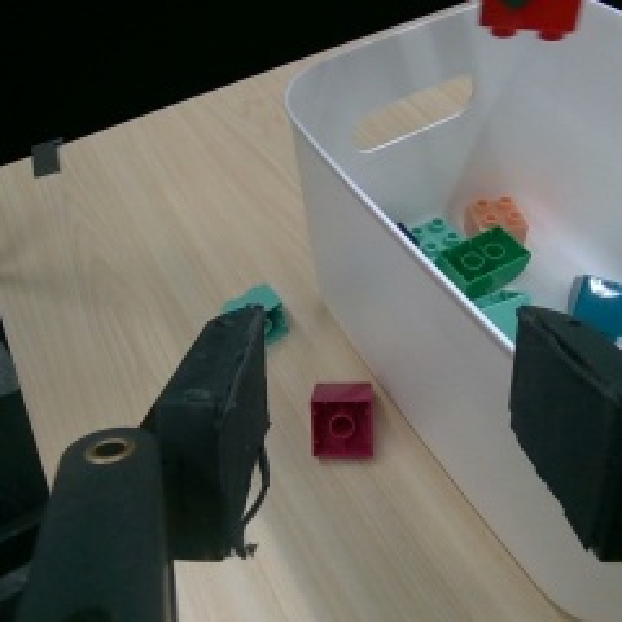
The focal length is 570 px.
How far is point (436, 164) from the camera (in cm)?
35.4
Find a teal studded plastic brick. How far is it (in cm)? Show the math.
Pixel: (480, 265)
Edge pixels: (472, 237), (498, 288)
Size in pixels = √((498 - 472)² + (288 - 237)²) = 57 px
Physical size ≈ 3.7 cm
Distance from the camera = focal length · physical size / size in pixels = 570 · 3.7 / 57 = 37.0 cm
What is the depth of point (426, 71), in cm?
29.9
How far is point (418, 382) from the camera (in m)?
0.252
